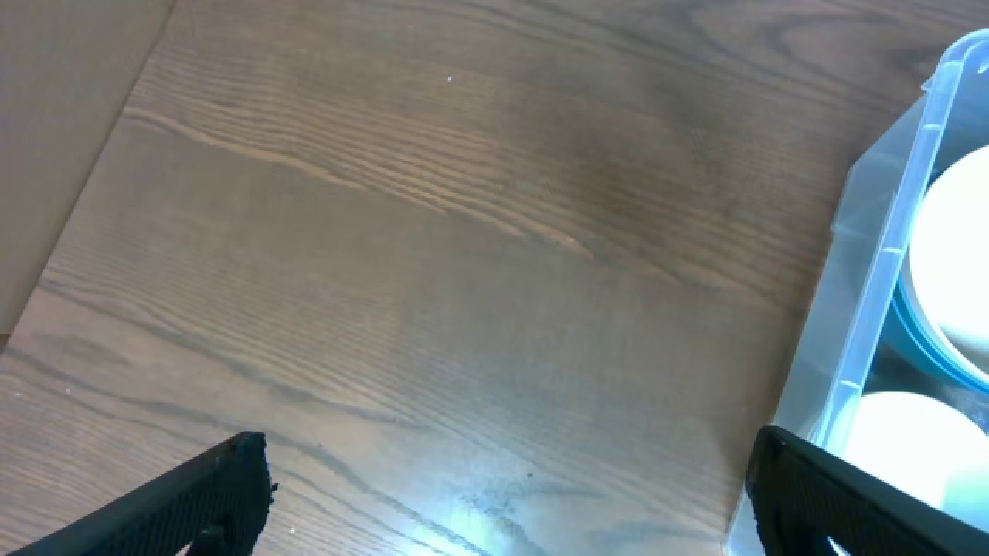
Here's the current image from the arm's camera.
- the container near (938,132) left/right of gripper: Right
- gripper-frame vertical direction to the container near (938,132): Up
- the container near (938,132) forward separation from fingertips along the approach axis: 215 mm
